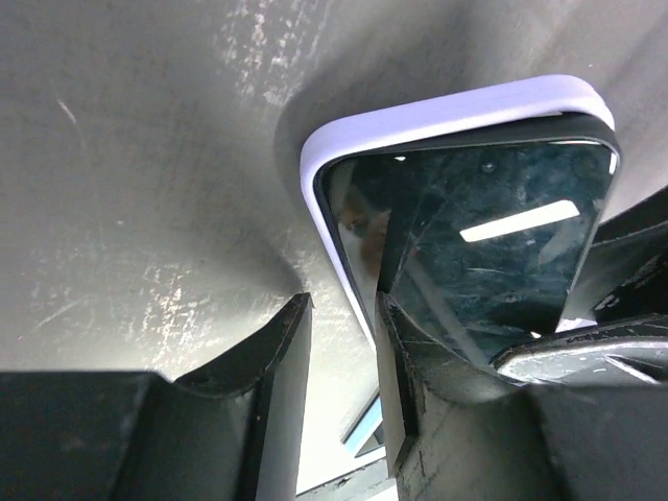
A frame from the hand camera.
- the phone located at (x=480, y=240) range from camera: 11.9 centimeters.
- sensor-to-spot at pixel (x=427, y=285) distance: 13.5 centimeters.
- sensor-to-spot at pixel (x=617, y=475) distance: 2.9 centimeters.
- the spot at pixel (x=469, y=67) depth from viewpoint: 11.7 centimeters.
- lens-to-spot at pixel (x=335, y=263) distance: 13.7 centimeters.
